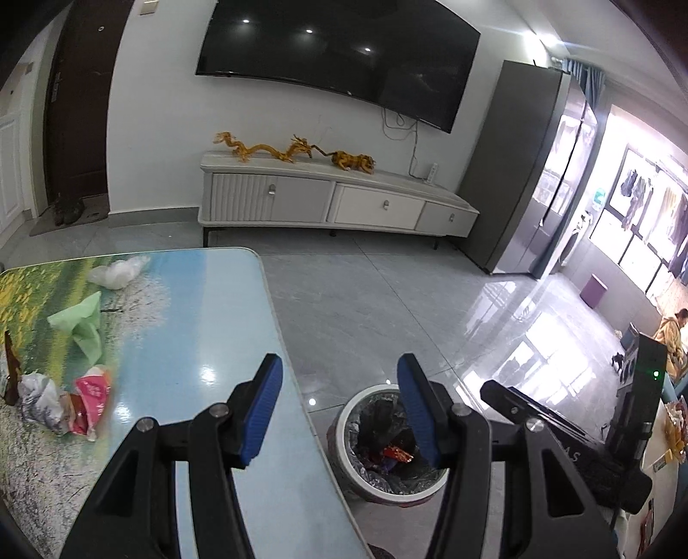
Q1. Taking depth into account, what's the distance between the spot at <255, 199> and the spot at <549, 305>?
A1. 237.7cm.

Q2. Are the camera and the spot at <421, 474> separated by more than 80cm? (yes/no)
A2. No.

Q3. Is the spot at <458, 192> more in the foreground than the spot at <130, 354>? (yes/no)
A3. No.

Q4. How far into the scene is the spot at <236, 277>, counting from the camera?
A4. 34.9cm.

Q5. Depth reading at the spot at <219, 439>?
A5. 6.4cm.

Q6. Can you estimate how far the spot at <421, 474> is from the spot at <236, 277>?
A6. 47.7cm.

Q7. What's the difference between how far the spot at <549, 305> is and how far the spot at <255, 199> is from the camera?
A7. 68.0cm.

